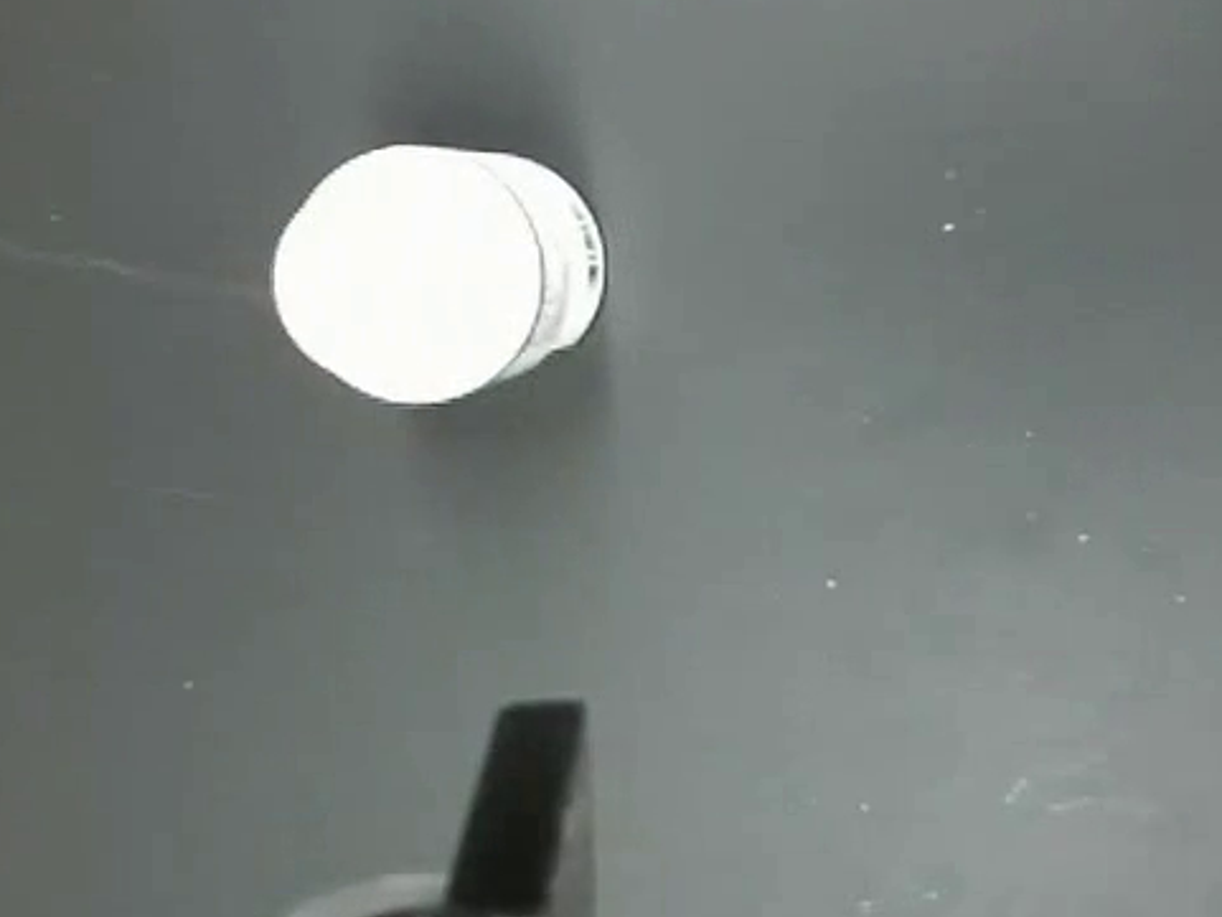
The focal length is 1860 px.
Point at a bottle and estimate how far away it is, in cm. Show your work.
Position in the image: (415, 273)
Edges: (439, 146), (439, 405)
Apparent size = 405 - 146 = 259 px
True size ≈ 5.8 cm
Depth = focal length × true size / apparent size = 1860 × 5.8 / 259 = 41.7 cm
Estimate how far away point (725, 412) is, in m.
0.489
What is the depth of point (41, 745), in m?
0.536
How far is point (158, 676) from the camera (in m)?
0.526
